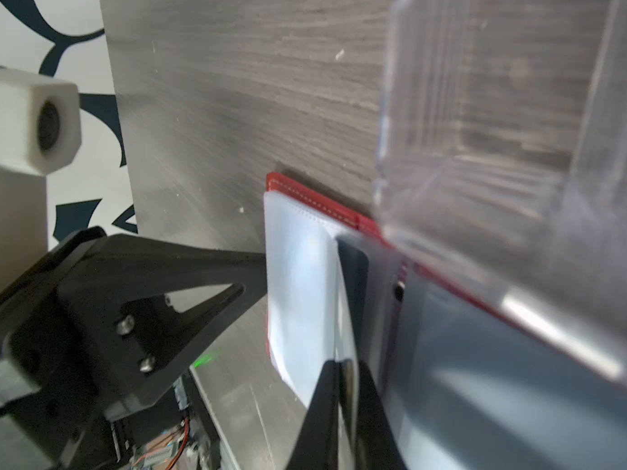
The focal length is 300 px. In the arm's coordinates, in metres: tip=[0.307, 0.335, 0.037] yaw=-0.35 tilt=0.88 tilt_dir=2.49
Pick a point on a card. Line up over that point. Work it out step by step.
Card: at (353, 274)
Spot straight below the gripper: (383, 349)
Error right in the picture ≈ -0.016 m
Error up in the picture ≈ 0.021 m
Picture right, in the arm's axes = (cos(yaw), sin(yaw)) = (cos(-0.35), sin(-0.35)) = (0.939, -0.343)
Picture up, in the arm's axes = (-sin(yaw), cos(yaw)) = (0.343, 0.939)
Move = error right * picture right + error up * picture up = -0.016 * (0.939, -0.343) + 0.021 * (0.343, 0.939) = (-0.008, 0.025) m
Goal = tip + move = (0.307, 0.335) + (-0.008, 0.025) = (0.299, 0.360) m
Length of the move = sqrt((-0.008)^2 + 0.025^2) = 0.026 m
Already lined up (within 0.02 m)? 0.026 >= 0.02, so no
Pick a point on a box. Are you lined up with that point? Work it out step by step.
Box: at (591, 115)
Spot straight below the gripper: (383, 349)
Error right in the picture ≈ 0.046 m
Error up in the picture ≈ 0.072 m
Picture right, in the arm's axes = (cos(yaw), sin(yaw)) = (cos(-0.35), sin(-0.35)) = (0.939, -0.343)
Picture up, in the arm's axes = (-sin(yaw), cos(yaw)) = (0.343, 0.939)
Move = error right * picture right + error up * picture up = 0.046 * (0.939, -0.343) + 0.072 * (0.343, 0.939) = (0.068, 0.052) m
Goal = tip + move = (0.307, 0.335) + (0.068, 0.052) = (0.375, 0.387) m
Length of the move = sqrt(0.068^2 + 0.052^2) = 0.086 m
Lined up (within 0.02 m)? 0.086 >= 0.02, so no
